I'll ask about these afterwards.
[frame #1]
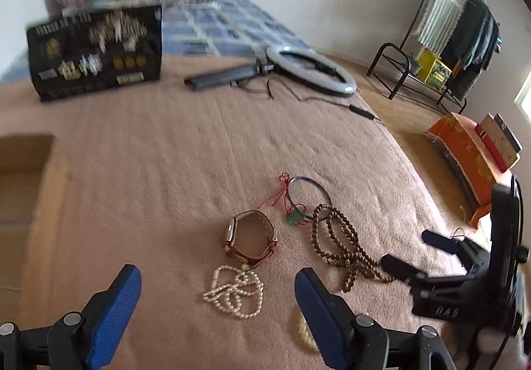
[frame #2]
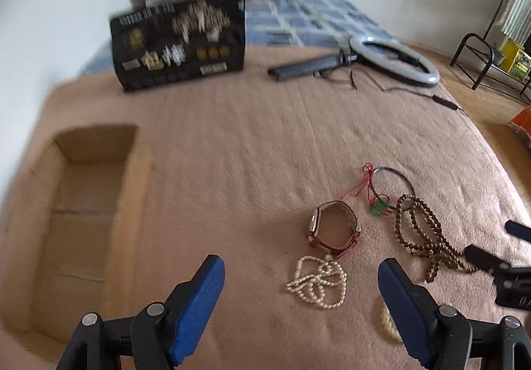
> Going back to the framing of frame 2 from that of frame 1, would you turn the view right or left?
Left.
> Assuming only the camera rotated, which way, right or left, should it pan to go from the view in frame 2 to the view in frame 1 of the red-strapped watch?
Right.
